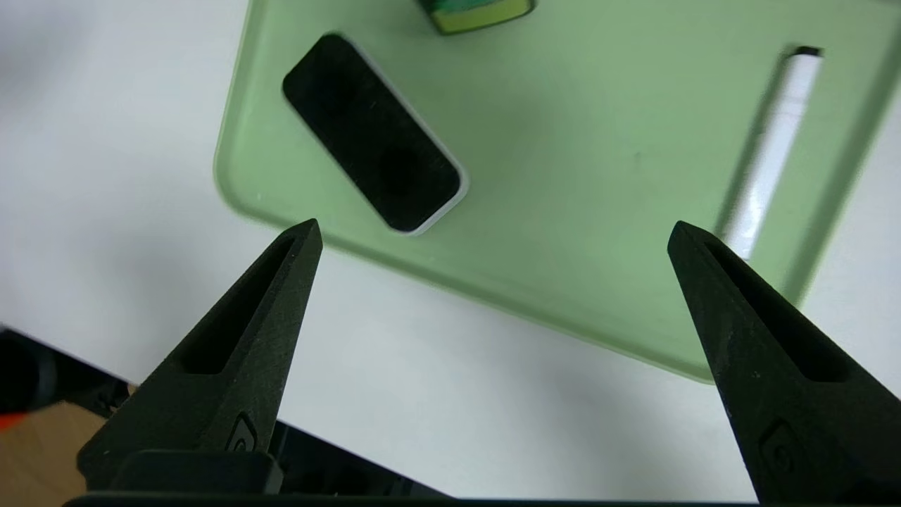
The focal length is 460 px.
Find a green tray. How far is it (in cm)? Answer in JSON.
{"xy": [586, 101], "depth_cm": 27.6}
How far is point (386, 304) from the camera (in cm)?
31.6
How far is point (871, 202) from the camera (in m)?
0.252
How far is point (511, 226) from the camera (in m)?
0.292
